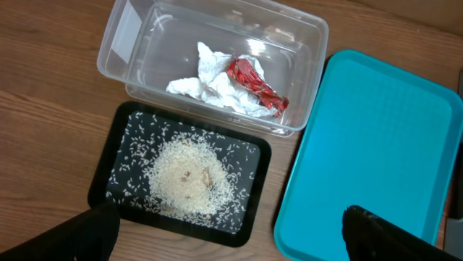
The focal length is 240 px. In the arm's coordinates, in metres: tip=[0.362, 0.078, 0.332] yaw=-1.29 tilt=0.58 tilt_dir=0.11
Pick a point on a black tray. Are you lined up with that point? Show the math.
Black tray: pixel (219, 235)
Spot straight below the gripper: (211, 170)
Error right in the picture ≈ 0.017 m
Error up in the picture ≈ -0.115 m
Picture right, in the arm's axes = (cos(yaw), sin(yaw)) = (cos(-1.29), sin(-1.29)) = (0.277, -0.961)
Picture up, in the arm's axes = (-sin(yaw), cos(yaw)) = (0.961, 0.277)
Move = error right × picture right + error up × picture up = 0.017 × (0.277, -0.961) + (-0.115) × (0.961, 0.277) = (-0.106, -0.048) m
Goal = tip + move = (0.362, 0.078) + (-0.106, -0.048) = (0.256, 0.030) m
Length of the move = √((-0.106)² + (-0.048)²) = 0.116 m
Lined up (within 0.02 m)? 0.116 ≥ 0.02, so no
